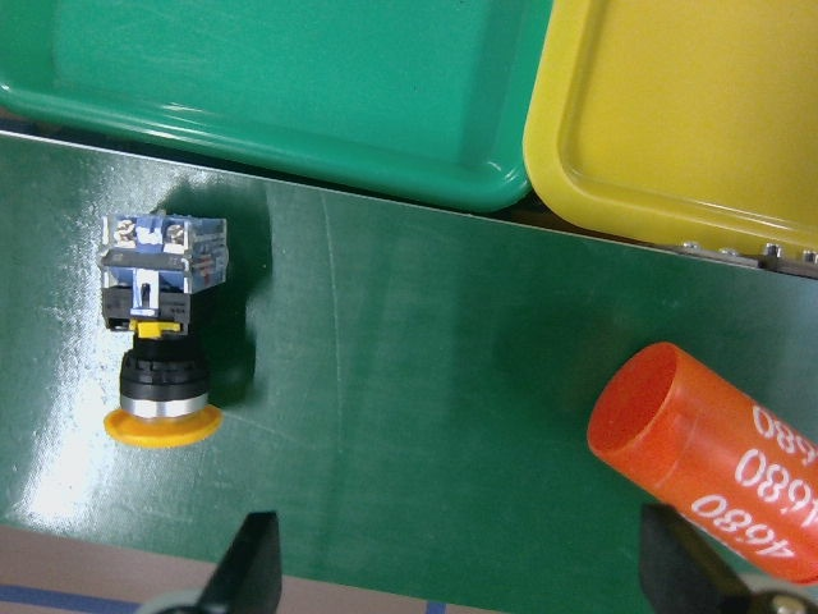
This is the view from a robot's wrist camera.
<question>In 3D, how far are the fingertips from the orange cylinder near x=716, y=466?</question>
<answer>My estimate: 0.085m.</answer>
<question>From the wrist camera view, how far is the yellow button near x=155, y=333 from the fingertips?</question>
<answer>Around 0.111m to the yellow button near x=155, y=333.</answer>
